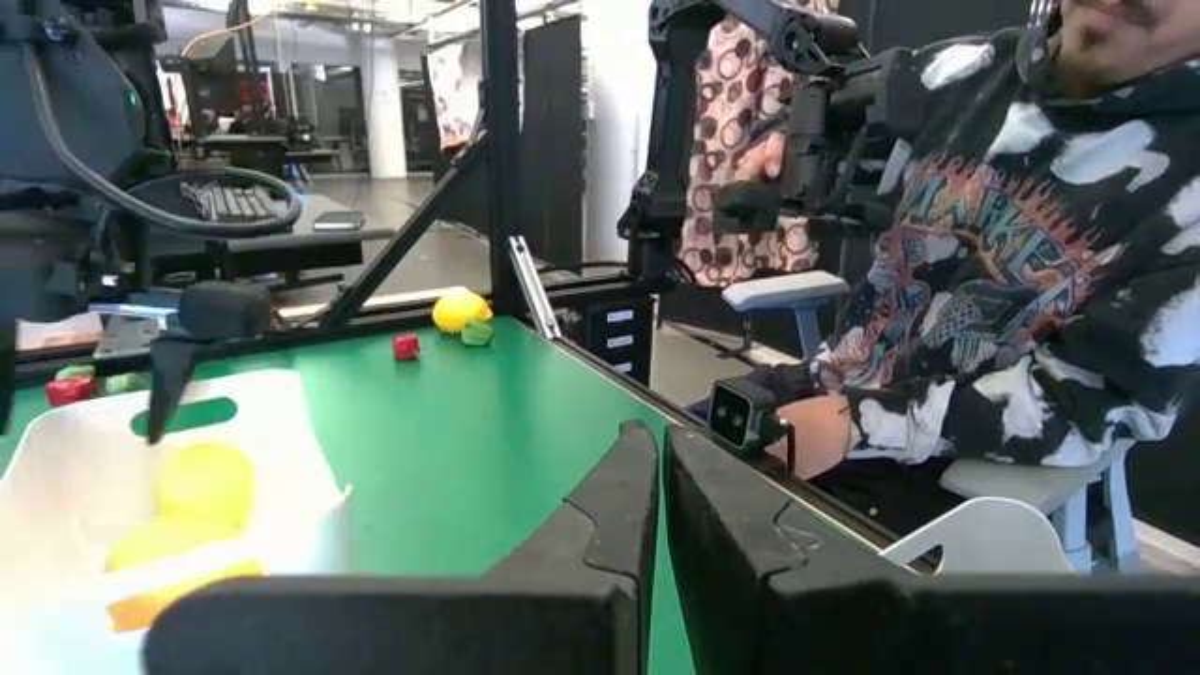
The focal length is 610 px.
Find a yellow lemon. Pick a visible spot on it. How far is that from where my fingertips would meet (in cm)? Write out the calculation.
Where the fingertips would meet: at (661, 449), depth ≈ 11.0 cm
Yellow lemon: at (460, 308), depth ≈ 73.4 cm
Forward = object depth - fingertip depth = 73.4 - 11.0 = 62.4 cm
Right of the fingertips ≈ -18.5 cm
Down from the fingertips ≈ -6.1 cm
Straight-line distance = sqrt(forward^2 + right^2 + down^2) = sqrt(62.4^2 + (-18.5)^2 + (-6.1)^2) = 65.4 cm
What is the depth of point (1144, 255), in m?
0.44
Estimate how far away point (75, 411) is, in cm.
35.6
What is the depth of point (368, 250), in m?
1.14
